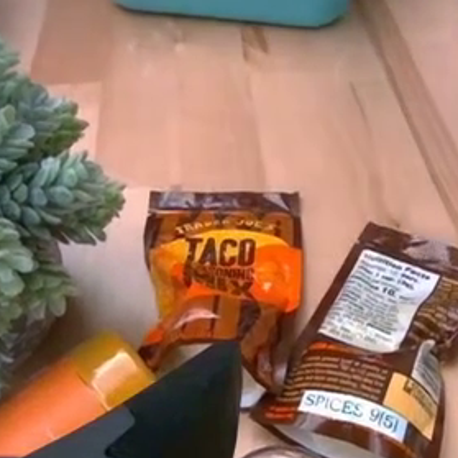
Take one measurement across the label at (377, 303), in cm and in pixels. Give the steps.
Real size ≈ 3.6 cm
Opposite edges: (343, 284), (411, 321)
Size in pixels = √((411 − 343)² + (321 − 284)²) = 77 px
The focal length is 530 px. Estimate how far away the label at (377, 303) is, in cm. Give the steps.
Depth = focal length × real size / size in pixels = 530 × 3.6 / 77 = 24.8 cm
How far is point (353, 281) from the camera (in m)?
0.25
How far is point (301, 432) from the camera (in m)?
0.20
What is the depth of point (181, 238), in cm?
26.2
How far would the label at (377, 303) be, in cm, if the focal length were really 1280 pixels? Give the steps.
Depth = focal length × real size / size in pixels = 1280 × 3.6 / 77 = 59.8 cm
